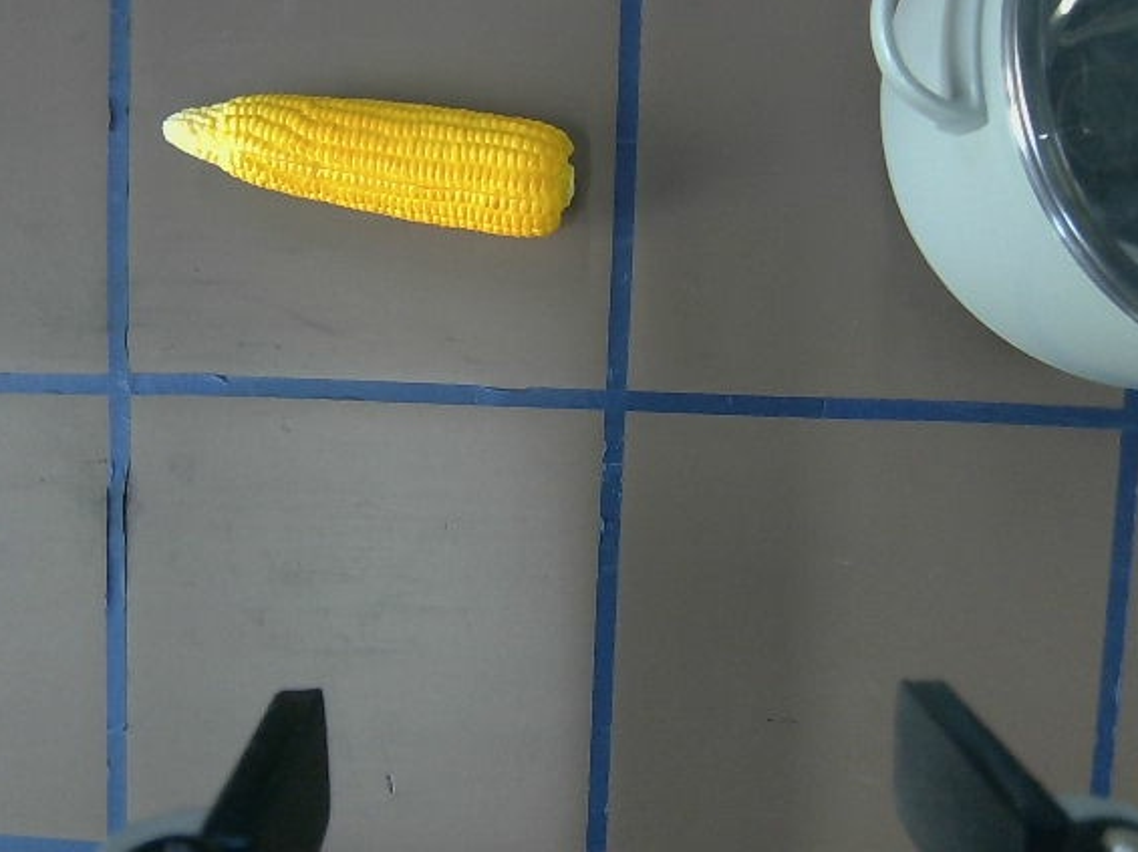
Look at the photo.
[request] Tell me if the corn near 415,162 is wider than 0.02m.
[reply] Yes.
[request] The corn near 415,162 or the pot near 1020,7, which one's closer?
[reply] Looks like the pot.
[request] how long the corn near 415,162 is?
[reply] around 0.184m
